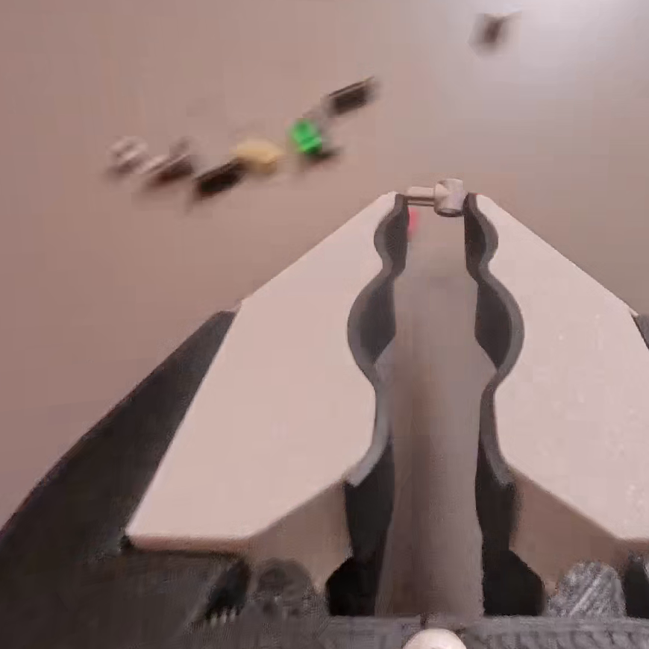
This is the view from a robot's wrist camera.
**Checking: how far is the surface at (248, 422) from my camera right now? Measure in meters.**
~0.082 meters

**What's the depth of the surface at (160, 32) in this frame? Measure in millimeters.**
~203 millimeters

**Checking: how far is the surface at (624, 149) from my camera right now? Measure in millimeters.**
~170 millimeters

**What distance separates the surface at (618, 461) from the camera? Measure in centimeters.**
~6.9 centimeters

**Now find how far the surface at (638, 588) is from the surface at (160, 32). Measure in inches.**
~8.2 inches

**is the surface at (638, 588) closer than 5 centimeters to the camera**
no

